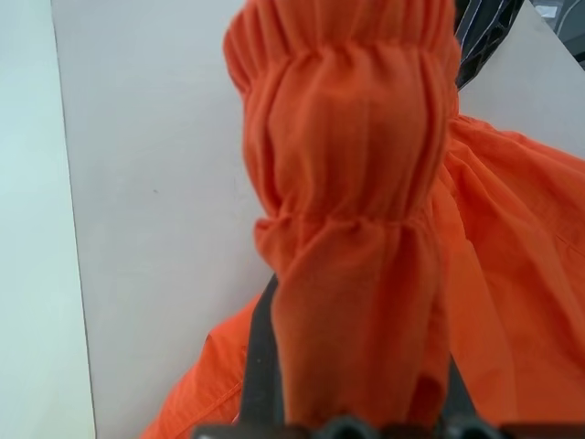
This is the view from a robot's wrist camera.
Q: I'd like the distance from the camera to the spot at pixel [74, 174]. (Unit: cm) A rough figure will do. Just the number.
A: 33
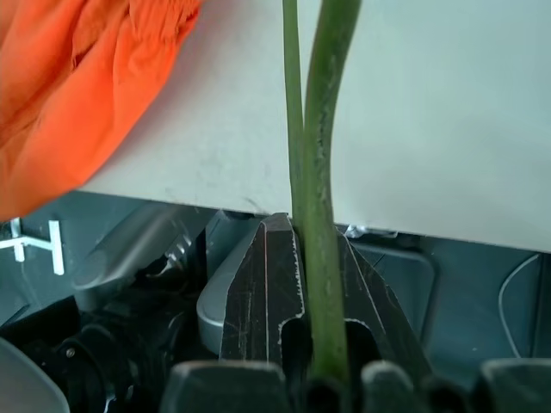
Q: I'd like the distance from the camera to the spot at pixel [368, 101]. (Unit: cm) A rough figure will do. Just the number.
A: 16
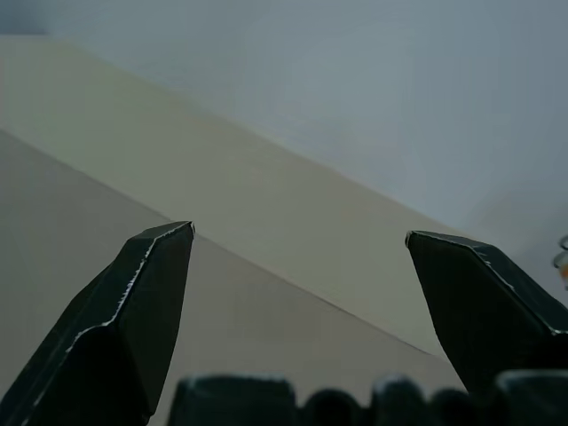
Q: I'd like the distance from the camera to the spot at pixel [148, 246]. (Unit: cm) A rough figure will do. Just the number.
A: 7
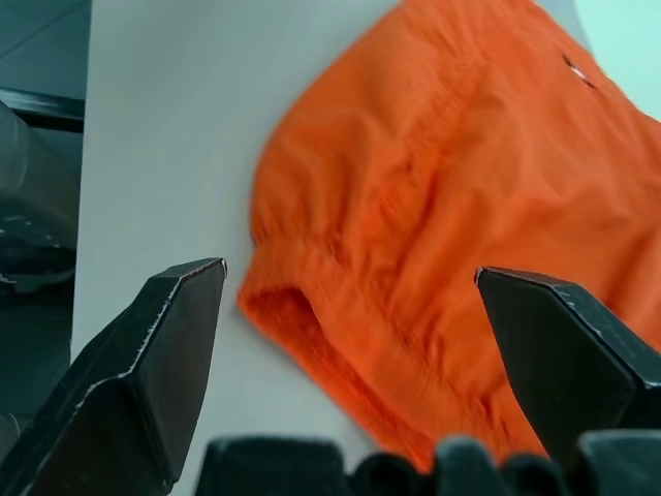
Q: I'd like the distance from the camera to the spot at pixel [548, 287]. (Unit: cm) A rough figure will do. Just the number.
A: 8
